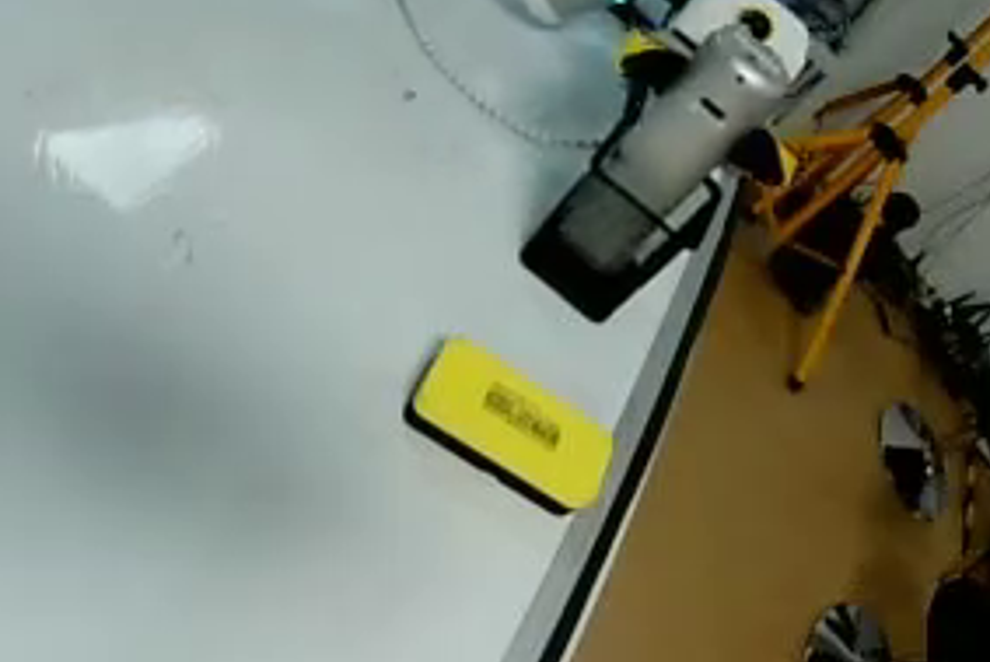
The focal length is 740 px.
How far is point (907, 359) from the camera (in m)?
2.107
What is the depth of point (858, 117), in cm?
195.4
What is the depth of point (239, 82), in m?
0.445
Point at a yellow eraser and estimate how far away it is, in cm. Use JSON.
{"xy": [512, 429], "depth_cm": 38.4}
